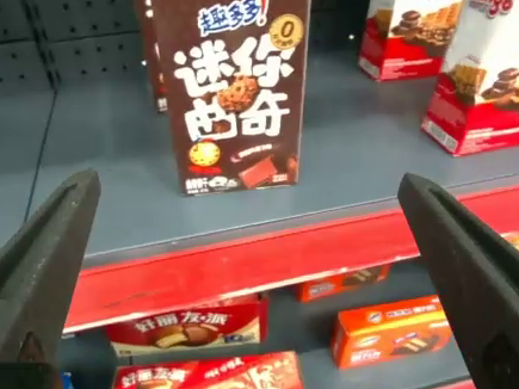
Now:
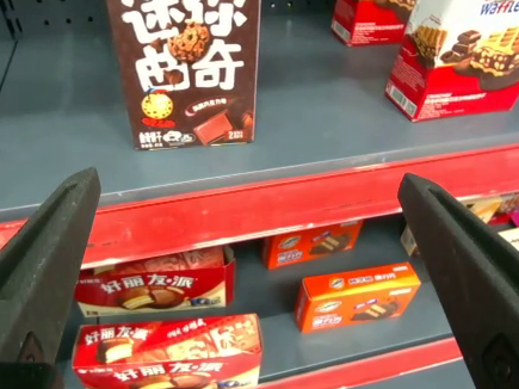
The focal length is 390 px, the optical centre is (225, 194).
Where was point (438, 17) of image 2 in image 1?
[477, 56]
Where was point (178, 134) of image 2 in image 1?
[223, 179]
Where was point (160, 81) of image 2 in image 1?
[208, 131]
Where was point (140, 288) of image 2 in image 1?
[173, 326]
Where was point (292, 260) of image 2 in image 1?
[325, 293]
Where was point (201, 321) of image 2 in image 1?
[238, 360]
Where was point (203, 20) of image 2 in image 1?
[251, 73]
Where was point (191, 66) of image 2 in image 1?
[238, 115]
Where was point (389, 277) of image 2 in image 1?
[429, 309]
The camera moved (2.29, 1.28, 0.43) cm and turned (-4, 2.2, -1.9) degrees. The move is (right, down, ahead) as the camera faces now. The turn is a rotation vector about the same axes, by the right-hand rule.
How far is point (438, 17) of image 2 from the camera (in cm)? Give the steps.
Same point in image 1: (477, 56)
Lens distortion: small
With the camera's turn undone = (477, 56) rotated by (4, -2.2, 1.9) degrees = (467, 37)
Disparity in x = 467 - 438 = 29 px
Pixels from centre = 467 - 225 = 242 px
Depth = (focal length × move right - pixels from centre × move ahead) / disparity = (390 × 2.29 - 242 × 0.43) / 29 = (893.1 - 104.06) / 29 = 789.04 / 29 = 27.2 cm
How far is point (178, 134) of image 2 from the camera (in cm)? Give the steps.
Same point in image 1: (223, 179)
Lens distortion: small
With the camera's turn undone = (223, 179) rotated by (4, -2.2, 1.9) degrees = (209, 151)
Disparity in x = 209 - 178 = 31 px
Pixels from centre = 209 - 225 = -16 px
Depth = (focal length × move right - pixels from centre × move ahead) / disparity = (390 × 2.29 - (-16) × 0.43) / 31 = (893.1 - (-6.88)) / 31 = 899.98 / 31 = 29.0 cm
